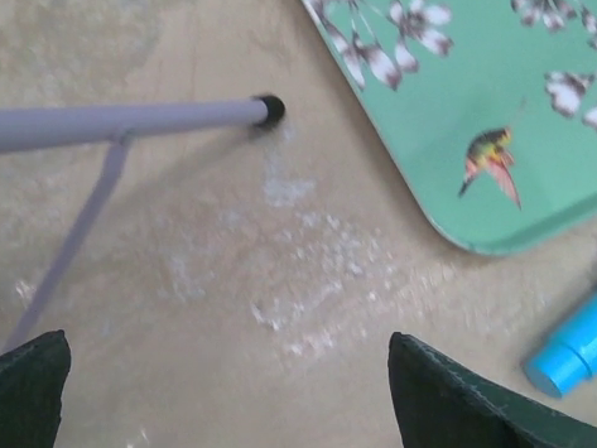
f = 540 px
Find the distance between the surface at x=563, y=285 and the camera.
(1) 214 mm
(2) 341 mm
2
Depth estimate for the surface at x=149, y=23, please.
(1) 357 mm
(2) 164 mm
1
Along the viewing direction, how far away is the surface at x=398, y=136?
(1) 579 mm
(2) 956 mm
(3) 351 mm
3
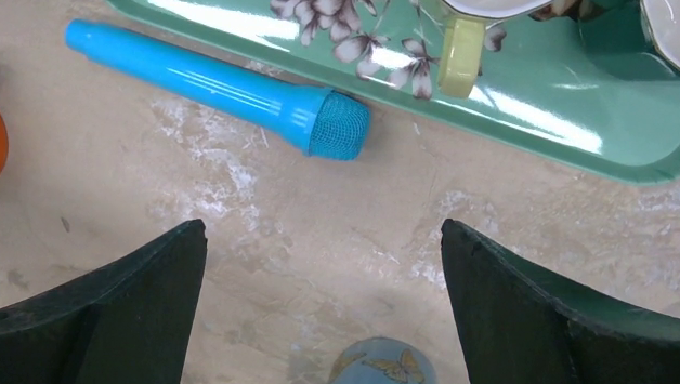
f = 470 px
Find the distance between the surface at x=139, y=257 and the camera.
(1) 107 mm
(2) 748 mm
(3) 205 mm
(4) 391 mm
1
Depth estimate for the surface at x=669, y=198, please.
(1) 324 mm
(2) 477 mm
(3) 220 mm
1
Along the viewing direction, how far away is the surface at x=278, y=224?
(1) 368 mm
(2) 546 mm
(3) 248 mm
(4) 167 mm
1
